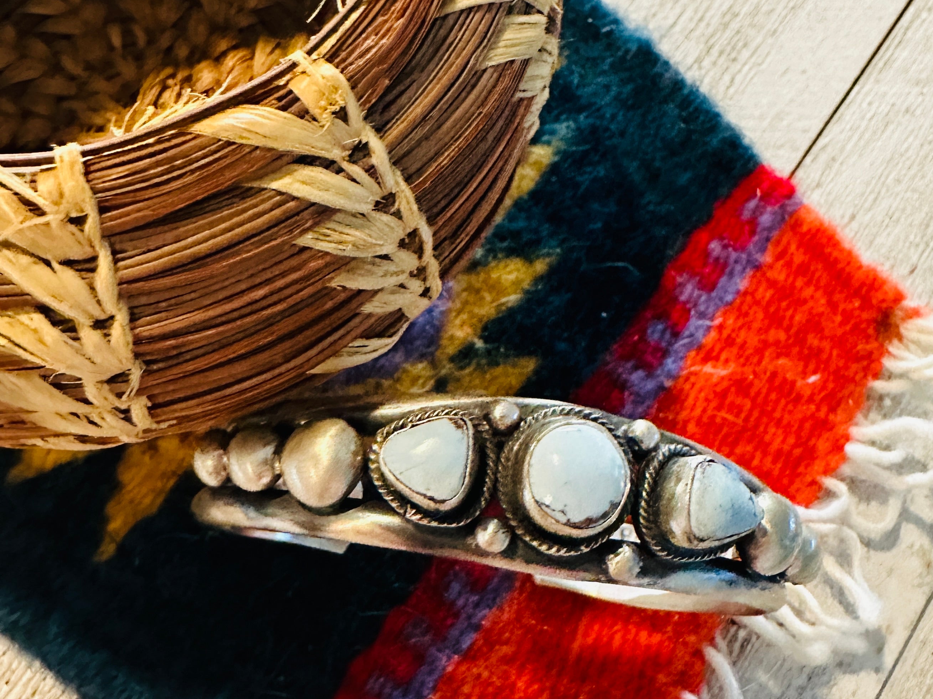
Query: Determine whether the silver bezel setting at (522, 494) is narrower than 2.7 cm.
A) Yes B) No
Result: A
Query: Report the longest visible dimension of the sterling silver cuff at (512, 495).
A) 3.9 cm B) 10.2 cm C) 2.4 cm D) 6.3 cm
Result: D
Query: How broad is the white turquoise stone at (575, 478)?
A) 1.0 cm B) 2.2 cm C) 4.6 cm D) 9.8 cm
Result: A
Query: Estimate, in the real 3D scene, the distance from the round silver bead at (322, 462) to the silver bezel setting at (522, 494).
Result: 2.0 cm
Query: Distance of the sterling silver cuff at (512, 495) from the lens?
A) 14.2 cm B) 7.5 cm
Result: A
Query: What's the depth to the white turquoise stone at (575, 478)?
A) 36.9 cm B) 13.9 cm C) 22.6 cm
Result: B
